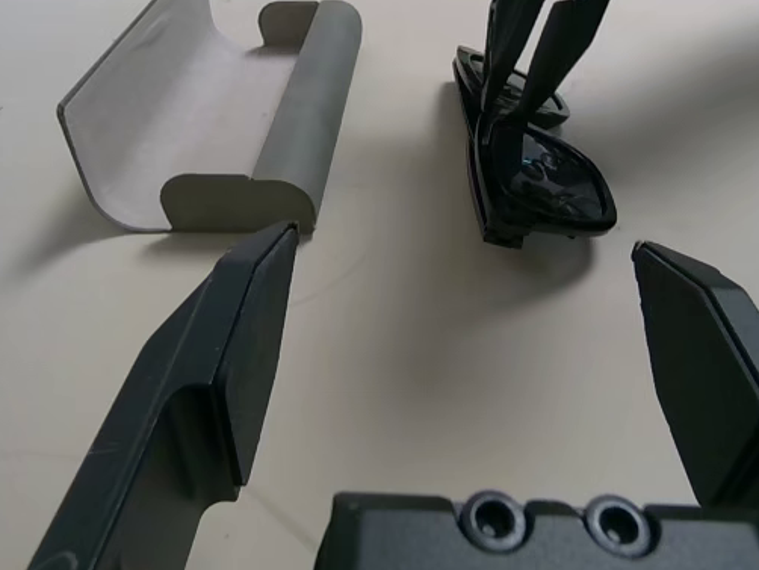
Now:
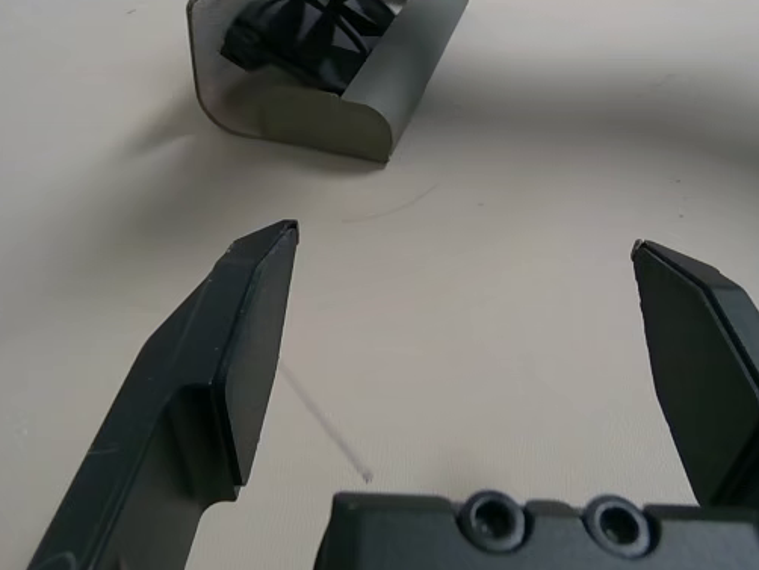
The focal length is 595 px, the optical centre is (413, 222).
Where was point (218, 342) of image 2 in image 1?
on the gripper
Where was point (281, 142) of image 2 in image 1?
[194, 232]
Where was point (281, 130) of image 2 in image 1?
[192, 220]
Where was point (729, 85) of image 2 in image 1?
[630, 87]
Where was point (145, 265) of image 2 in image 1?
[65, 407]
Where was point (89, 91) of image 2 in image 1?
out of view
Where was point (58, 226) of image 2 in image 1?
out of view
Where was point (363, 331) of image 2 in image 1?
[325, 431]
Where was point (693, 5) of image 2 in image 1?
hidden
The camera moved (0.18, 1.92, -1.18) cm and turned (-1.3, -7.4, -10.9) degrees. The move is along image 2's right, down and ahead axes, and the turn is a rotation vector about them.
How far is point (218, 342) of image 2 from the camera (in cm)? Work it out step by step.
Match in image 1: it moves with the camera, so can't triangulate
Depth by eye: about 8.6 cm
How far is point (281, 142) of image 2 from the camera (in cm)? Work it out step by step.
Match in image 1: (194, 232)
Lens distortion: small
Corrected for the turn = (194, 232) rotated by (1.3, 7.4, 10.9) degrees = (280, 186)
Parallax in y = 186 - 142 = 44 px
Pixels from centre = 186 - 222 = -36 px
Depth = (focal length * move down - pixels from centre * move ahead) / parallax = (595 * 1.92 - (-36) * (-1.18)) / 44 = (1142.4 - 42.48) / 44 = 1099.92 / 44 = 25.0 cm
